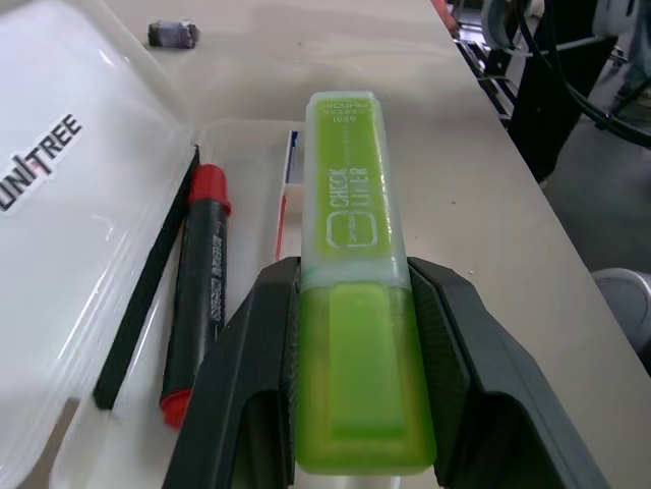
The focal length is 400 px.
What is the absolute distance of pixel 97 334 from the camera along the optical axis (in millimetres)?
113

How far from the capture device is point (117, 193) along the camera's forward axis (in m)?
0.132

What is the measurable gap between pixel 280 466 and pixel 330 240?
0.157 ft

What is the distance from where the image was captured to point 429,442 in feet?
0.225

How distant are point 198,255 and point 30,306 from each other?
0.056 m

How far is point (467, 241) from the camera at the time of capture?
0.180m

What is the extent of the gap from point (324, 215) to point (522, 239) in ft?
0.415

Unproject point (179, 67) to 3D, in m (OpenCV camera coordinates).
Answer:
(-0.105, -0.130, 0.286)

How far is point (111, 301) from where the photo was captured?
0.391 ft

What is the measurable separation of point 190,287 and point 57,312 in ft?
0.133

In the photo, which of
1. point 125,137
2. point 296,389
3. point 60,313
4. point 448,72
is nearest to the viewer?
point 296,389

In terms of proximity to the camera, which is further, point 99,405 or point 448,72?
point 448,72

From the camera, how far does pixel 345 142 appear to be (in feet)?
0.375

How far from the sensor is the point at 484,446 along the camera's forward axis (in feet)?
0.200

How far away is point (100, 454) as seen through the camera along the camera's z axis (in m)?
0.108

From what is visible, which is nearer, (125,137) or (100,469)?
(100,469)

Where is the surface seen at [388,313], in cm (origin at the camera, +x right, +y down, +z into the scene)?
(1.3, 1.3, 8.1)

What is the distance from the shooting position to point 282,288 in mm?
80

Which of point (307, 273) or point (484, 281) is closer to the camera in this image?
point (307, 273)

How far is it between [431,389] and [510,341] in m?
0.016

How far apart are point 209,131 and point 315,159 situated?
12.7cm

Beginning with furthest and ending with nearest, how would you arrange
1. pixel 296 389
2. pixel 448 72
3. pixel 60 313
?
pixel 448 72
pixel 60 313
pixel 296 389

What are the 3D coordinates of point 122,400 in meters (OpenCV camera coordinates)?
(-0.061, 0.046, 0.119)
